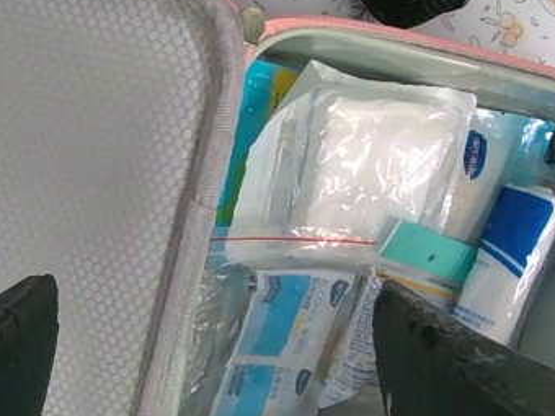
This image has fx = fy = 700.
| the gauze bag at (x=358, y=155) camera range | 31.2cm |
| estimated 3D distance, the gauze bag at (x=358, y=155) to the point at (x=519, y=12) | 14.2cm |
| camera range to the point at (x=72, y=110) | 23.4cm |
| the point at (x=402, y=234) depth | 33.2cm |
| depth at the point at (x=341, y=77) | 30.5cm |
| farthest of the point at (x=519, y=12) and the point at (x=98, y=167) | the point at (x=519, y=12) |
